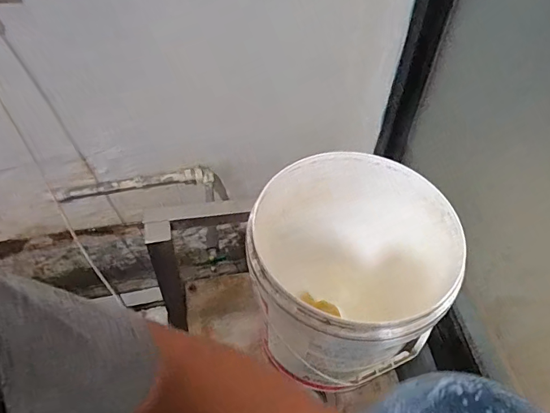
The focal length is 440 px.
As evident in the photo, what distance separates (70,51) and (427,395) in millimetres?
904

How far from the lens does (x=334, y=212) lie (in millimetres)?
763

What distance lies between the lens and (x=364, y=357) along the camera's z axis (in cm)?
60.6

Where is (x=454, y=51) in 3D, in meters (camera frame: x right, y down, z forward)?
(0.297, -0.252, 0.723)

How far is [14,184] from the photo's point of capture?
3.582 ft

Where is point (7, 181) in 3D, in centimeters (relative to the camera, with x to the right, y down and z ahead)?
(-60.7, -5.2, 108.3)

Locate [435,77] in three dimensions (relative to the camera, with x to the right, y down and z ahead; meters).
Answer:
(0.285, -0.224, 0.775)

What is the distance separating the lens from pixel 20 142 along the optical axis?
1.015 meters

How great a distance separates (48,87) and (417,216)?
778 mm

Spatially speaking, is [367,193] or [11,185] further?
[11,185]

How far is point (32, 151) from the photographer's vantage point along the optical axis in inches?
40.76

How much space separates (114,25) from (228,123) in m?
0.320

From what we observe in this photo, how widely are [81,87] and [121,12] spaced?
19.1 cm

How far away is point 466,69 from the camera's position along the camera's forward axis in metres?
0.725

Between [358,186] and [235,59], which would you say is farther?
[235,59]

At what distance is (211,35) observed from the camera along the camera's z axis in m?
0.976

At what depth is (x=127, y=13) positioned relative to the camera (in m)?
0.903

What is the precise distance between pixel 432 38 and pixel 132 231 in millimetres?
936

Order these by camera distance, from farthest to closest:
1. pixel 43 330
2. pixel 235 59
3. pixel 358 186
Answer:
pixel 235 59 > pixel 358 186 > pixel 43 330

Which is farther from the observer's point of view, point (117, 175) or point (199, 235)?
point (199, 235)

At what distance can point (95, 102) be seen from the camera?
3.348ft

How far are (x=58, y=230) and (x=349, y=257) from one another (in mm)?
817

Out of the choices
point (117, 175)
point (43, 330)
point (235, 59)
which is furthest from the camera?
point (117, 175)
